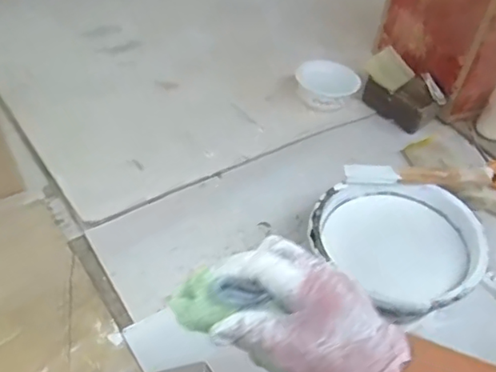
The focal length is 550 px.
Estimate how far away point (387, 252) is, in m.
0.715
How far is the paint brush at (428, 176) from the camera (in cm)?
77.7
